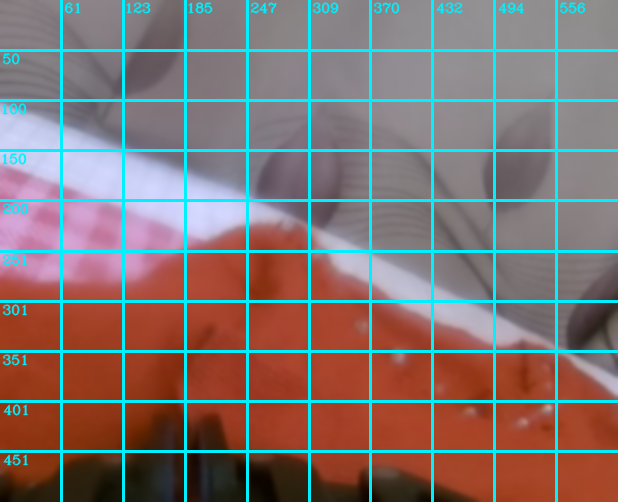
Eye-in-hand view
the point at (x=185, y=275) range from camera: 7.9 in
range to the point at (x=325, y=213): 14.8 in
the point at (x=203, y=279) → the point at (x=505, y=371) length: 7.5 in
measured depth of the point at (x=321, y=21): 12.5 in
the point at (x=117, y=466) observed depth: 3.4 in
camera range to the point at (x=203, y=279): 8.2 in
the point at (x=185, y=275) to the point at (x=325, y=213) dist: 7.4 in
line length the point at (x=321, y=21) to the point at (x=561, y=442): 10.4 in
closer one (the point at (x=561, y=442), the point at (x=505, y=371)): the point at (x=561, y=442)
